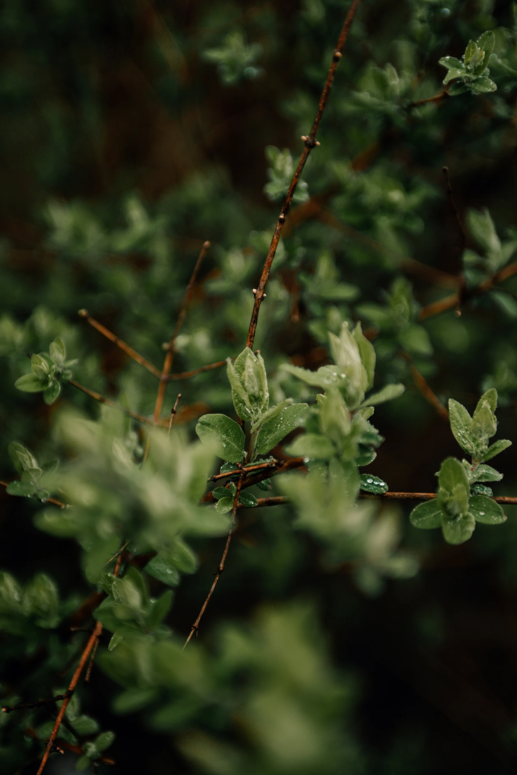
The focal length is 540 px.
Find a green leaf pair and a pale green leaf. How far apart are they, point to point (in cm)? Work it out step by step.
Green leaf pair: pixel (456, 506), depth ~ 19.7 cm
Pale green leaf: pixel (279, 427), depth ~ 20.9 cm
Difference in the image plane ~ 7.0 cm
Depth difference = 20.9 - 19.7 = 1.2 cm
Straight-line distance = sqrt(difference in the image plane**2 + depth difference**2) = sqrt(7.0**2 + 1.2**2) = 7.1 cm
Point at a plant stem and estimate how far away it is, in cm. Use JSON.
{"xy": [119, 342], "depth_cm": 27.5}
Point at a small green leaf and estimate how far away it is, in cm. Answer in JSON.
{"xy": [366, 354], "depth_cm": 19.8}
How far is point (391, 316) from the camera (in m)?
0.29
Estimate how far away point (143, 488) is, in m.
0.15
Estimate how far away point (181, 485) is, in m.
0.16
